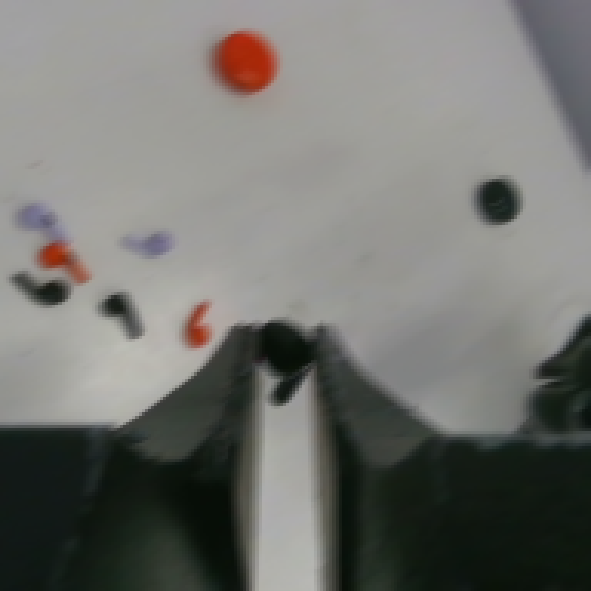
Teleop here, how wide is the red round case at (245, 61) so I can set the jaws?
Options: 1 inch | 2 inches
2 inches
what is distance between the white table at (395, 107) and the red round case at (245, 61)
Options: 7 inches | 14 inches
7 inches
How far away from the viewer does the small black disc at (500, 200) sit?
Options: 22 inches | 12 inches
22 inches
